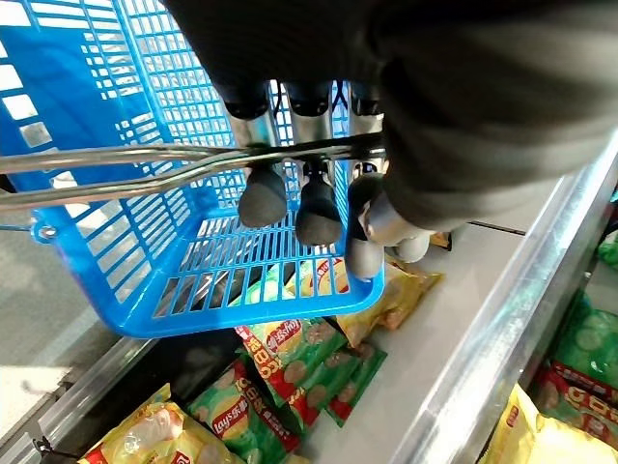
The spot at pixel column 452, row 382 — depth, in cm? I'd estimate 26.3 centimeters.
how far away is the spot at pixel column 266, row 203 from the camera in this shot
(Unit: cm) 11.5 centimeters, roughly.
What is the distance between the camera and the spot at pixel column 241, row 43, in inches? I'd say 2.7 inches.
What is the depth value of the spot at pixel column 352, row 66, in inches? Maybe 2.8 inches.
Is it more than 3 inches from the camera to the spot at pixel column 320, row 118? yes
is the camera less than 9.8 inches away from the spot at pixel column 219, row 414 no
